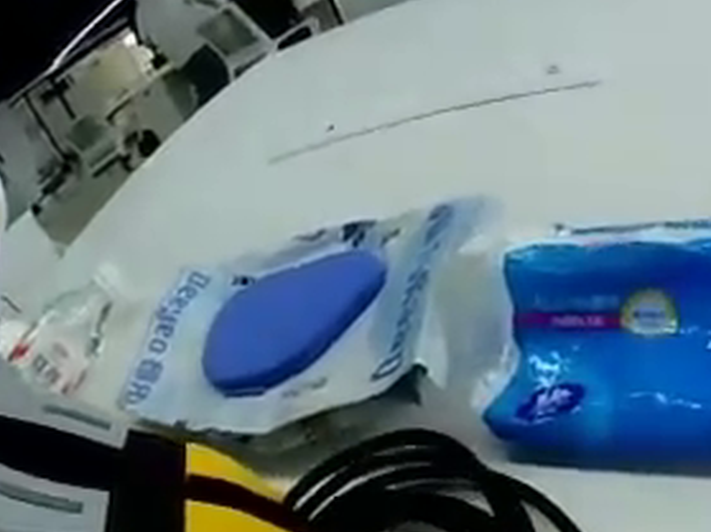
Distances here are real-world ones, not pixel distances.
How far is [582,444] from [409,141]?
0.28 meters

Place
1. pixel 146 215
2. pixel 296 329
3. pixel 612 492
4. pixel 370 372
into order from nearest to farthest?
pixel 612 492, pixel 370 372, pixel 296 329, pixel 146 215

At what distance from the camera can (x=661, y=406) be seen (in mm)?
126

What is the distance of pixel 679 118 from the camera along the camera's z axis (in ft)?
0.84

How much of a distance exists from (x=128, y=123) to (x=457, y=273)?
192.25 inches

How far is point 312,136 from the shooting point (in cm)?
49.2

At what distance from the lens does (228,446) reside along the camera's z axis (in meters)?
0.23

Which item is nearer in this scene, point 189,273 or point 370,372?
point 370,372

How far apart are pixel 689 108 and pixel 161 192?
0.58 metres

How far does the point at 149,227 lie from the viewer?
1.828 ft

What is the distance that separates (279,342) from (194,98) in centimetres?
413.5

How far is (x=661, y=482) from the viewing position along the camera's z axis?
0.402ft

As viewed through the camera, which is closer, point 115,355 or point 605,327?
point 605,327

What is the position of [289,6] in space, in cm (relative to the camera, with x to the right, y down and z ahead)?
(-48.6, -151.6, 291.0)

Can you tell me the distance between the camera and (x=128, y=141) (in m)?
4.41

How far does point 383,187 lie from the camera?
34.0 centimetres

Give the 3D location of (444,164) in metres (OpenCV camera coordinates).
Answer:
(0.053, -0.063, 0.327)

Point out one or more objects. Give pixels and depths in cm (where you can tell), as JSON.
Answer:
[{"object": "black cable", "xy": [383, 502]}, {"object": "small clear bottle", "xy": [67, 357]}, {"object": "blue lid", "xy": [294, 329], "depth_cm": 22.9}, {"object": "blue tissue pack", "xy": [702, 347], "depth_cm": 13.4}]
